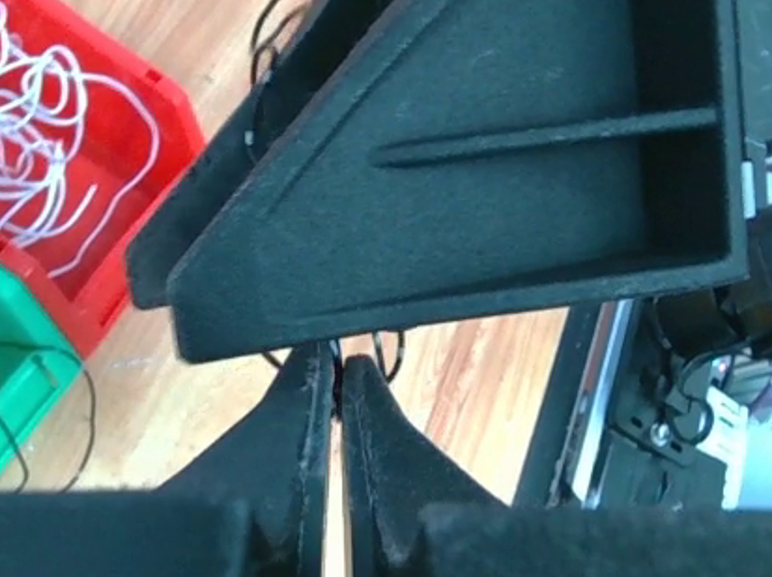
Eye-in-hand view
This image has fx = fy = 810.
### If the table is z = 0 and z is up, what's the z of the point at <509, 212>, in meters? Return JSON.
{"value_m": 0.324}

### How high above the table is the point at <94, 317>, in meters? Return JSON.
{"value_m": 0.040}

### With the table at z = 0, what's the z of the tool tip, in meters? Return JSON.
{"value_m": 0.278}

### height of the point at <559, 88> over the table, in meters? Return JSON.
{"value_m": 0.332}

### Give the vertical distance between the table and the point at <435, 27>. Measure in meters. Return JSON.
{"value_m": 0.333}

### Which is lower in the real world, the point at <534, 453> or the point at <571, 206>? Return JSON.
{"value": "point at <534, 453>"}

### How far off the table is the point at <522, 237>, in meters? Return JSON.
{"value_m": 0.323}

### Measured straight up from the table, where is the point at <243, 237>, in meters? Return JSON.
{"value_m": 0.319}

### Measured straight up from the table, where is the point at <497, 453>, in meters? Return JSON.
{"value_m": 0.000}

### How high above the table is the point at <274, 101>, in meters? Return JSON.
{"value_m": 0.281}

